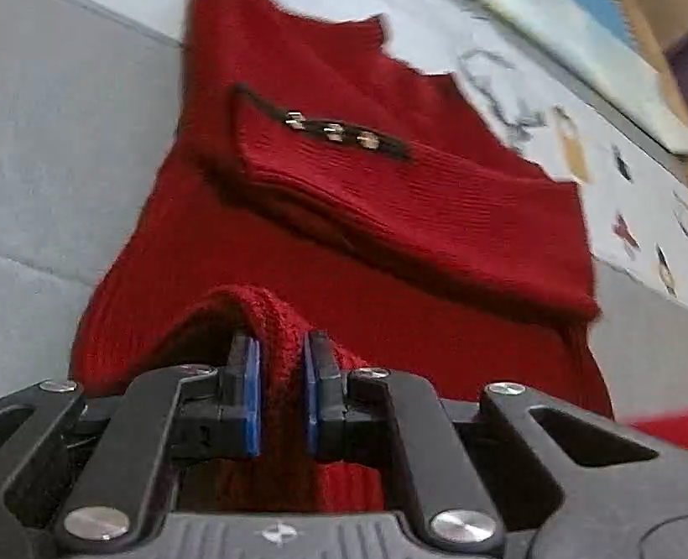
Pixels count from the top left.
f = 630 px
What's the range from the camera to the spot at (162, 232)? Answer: Around 35.3cm.
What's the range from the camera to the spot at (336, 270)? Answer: Around 42.7cm.
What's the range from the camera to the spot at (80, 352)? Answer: Around 29.7cm.
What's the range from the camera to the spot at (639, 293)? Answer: Around 80.0cm.
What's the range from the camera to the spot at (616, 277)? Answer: Around 76.2cm.
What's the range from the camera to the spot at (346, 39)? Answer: Around 52.9cm.
